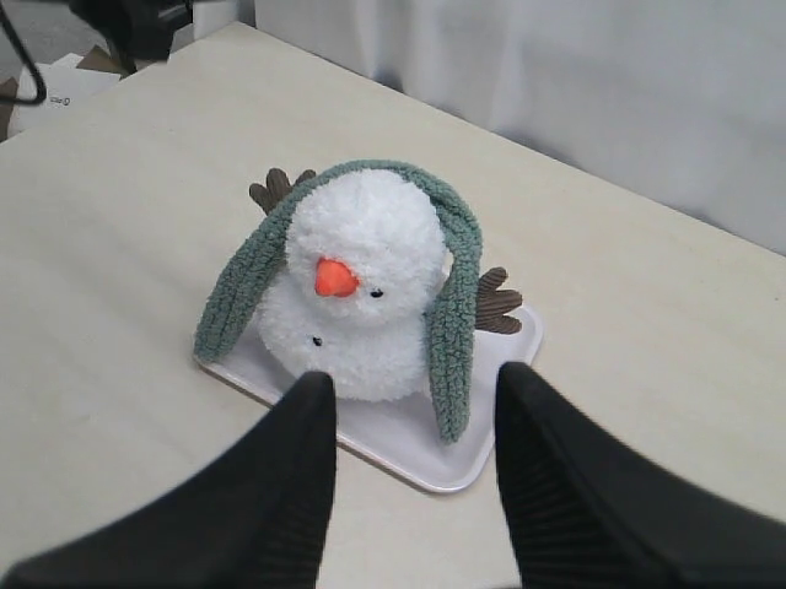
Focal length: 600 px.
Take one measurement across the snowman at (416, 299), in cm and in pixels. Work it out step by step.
Actual span ~ 18.5 cm
Edge pixels: (246, 242), (513, 332)
Span in pixels = sqrt((513 - 246)**2 + (332 - 242)**2) = 282 px
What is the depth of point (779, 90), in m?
0.53
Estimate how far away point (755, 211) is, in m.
0.61
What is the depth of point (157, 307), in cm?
53.9
